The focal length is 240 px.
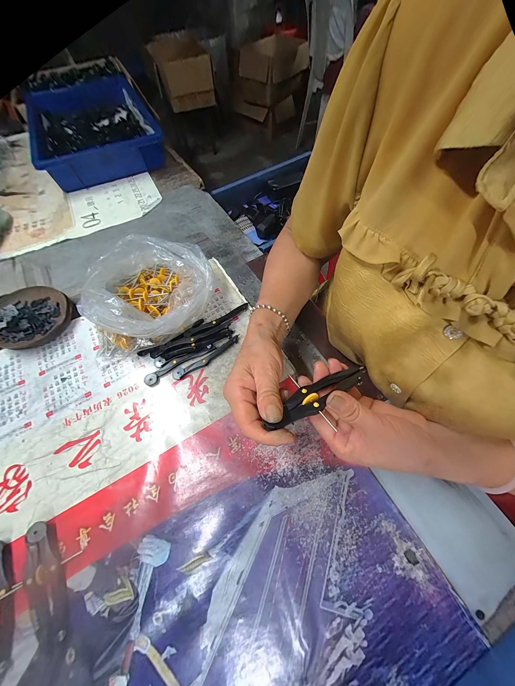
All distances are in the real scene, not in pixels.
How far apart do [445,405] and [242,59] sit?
7.515 ft

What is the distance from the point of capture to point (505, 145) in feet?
0.41

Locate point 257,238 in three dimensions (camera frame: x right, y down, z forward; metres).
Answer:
(-0.001, -0.315, 0.724)

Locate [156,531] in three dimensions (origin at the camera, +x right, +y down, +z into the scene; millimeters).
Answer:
(-116, 215, 273)

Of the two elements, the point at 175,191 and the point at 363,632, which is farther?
the point at 175,191

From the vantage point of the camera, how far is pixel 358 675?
0.22 meters

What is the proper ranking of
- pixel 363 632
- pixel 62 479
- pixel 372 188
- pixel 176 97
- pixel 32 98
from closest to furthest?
1. pixel 372 188
2. pixel 363 632
3. pixel 62 479
4. pixel 32 98
5. pixel 176 97

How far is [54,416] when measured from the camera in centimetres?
33.5

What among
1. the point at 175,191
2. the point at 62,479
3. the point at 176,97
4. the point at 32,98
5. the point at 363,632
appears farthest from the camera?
the point at 176,97

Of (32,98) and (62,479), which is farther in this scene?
(32,98)

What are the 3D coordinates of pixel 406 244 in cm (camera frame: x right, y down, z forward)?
(12.5, -8.3, 20.1)

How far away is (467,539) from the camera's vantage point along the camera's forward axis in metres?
0.25

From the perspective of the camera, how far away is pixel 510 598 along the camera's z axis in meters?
0.23

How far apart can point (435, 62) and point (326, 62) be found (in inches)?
75.36

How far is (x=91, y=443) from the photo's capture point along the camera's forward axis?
0.32 m

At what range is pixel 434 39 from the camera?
149 millimetres

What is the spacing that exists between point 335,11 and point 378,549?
212.1 centimetres

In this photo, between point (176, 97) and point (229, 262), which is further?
point (176, 97)

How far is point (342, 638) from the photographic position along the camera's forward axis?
229mm

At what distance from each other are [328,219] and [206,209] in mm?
355

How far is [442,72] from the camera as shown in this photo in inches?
5.99

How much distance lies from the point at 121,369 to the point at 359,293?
0.35 m

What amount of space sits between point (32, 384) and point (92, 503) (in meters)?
0.20
